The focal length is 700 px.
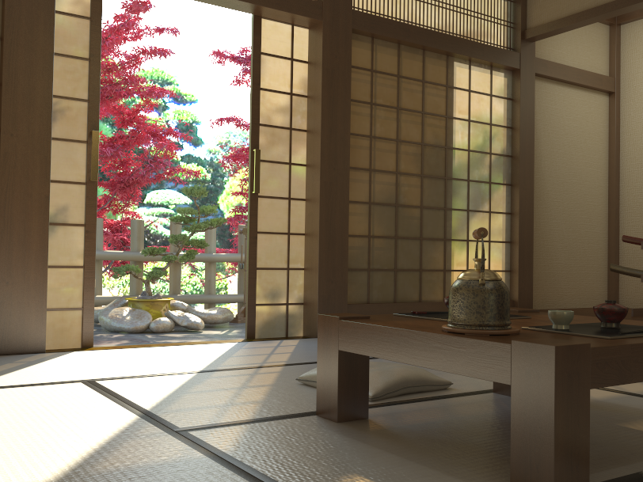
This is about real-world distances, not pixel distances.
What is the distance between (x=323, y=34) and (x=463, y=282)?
3.39m

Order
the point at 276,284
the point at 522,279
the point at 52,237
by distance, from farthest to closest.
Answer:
the point at 522,279, the point at 276,284, the point at 52,237

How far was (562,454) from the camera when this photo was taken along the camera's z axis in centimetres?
161

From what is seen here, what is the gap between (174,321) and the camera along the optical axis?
6.13 meters

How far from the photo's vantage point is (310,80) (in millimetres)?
5049

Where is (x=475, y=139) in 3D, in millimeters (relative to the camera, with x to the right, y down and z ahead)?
(1292, -850, 5874)

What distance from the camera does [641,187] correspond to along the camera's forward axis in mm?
6623

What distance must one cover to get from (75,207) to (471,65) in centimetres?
343

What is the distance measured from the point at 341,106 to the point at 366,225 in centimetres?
89

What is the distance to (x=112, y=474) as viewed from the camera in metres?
1.73

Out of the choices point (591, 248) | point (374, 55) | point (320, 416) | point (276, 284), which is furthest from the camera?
point (591, 248)

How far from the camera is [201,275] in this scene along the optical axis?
36.4 ft

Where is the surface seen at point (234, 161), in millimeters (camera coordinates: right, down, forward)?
(-1215, -1121, 9862)

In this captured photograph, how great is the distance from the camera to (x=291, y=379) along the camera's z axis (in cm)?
314

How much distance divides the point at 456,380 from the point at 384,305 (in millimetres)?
2081

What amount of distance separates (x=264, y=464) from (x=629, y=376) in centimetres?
96

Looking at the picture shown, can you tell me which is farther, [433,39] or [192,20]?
[192,20]

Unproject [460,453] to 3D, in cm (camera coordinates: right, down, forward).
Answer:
(39, 60, 197)

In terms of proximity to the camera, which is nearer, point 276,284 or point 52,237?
point 52,237

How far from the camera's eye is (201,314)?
21.2 feet

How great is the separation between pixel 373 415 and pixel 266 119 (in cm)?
292

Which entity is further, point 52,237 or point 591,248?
point 591,248

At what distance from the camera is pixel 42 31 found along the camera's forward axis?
12.8 feet
